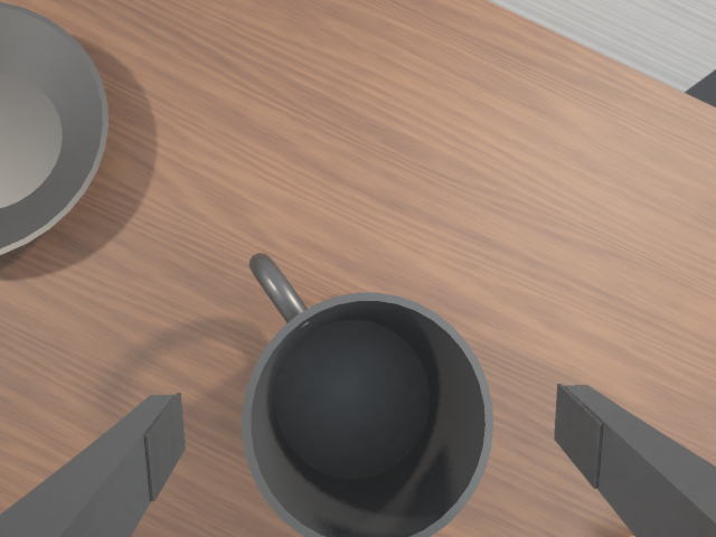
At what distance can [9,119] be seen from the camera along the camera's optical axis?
0.281 metres

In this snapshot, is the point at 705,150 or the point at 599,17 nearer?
the point at 705,150

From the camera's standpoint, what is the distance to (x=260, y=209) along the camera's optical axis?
286mm

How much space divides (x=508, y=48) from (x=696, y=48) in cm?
42.5

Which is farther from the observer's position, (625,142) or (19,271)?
(625,142)

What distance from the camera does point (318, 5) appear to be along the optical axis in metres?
0.311

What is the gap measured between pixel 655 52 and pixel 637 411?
52.6cm

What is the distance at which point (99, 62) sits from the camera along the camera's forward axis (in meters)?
0.295

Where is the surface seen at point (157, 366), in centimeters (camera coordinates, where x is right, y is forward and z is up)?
(-10.6, 26.7, -5.2)

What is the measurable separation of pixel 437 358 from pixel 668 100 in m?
0.234

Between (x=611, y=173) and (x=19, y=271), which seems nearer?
(x=19, y=271)

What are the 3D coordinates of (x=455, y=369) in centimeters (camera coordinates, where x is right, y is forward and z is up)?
(4.0, 20.6, -4.1)

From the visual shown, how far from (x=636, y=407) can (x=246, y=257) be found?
23.3 cm

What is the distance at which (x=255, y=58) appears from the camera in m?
0.302

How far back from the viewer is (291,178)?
290mm

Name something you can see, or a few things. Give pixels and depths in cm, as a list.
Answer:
- mug (364, 415): 26.6 cm

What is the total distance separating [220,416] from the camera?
10.43 inches

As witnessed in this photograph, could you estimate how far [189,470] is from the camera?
0.850 ft
